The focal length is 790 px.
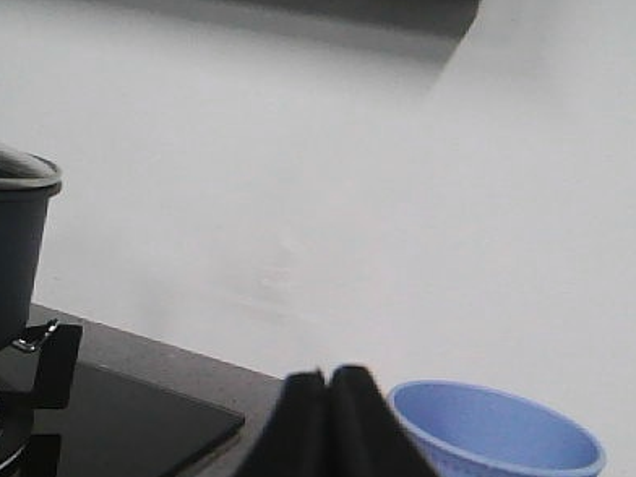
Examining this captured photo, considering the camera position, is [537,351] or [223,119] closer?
[537,351]

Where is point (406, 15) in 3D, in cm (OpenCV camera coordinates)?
(6.5, -16.4, 57.9)

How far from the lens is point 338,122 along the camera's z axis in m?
0.600

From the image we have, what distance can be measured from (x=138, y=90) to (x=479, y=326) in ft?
1.072

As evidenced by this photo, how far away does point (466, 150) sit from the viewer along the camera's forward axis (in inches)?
22.59

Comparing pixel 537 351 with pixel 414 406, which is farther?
pixel 537 351

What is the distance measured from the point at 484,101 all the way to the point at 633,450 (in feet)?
0.865

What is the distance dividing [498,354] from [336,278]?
0.434 feet

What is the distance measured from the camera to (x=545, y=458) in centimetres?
30.8

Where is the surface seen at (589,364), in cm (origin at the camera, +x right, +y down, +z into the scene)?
(19.0, 8.8, 55.7)

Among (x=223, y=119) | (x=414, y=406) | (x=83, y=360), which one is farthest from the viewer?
(x=223, y=119)

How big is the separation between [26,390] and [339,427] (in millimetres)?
410

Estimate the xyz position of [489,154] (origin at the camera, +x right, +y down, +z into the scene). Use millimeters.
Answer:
(124, -60, 569)

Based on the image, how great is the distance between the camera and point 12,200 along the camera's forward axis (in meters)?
0.365

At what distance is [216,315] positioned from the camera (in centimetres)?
63.9

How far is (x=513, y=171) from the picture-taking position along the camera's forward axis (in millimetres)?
564

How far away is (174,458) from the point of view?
445mm

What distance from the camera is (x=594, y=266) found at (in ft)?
1.810

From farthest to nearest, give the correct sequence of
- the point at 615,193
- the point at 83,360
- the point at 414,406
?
the point at 83,360 → the point at 615,193 → the point at 414,406

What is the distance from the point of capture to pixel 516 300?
56.9 centimetres

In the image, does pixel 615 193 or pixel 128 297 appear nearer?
pixel 615 193

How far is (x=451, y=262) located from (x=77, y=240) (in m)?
0.311

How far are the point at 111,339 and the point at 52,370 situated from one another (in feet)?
0.629
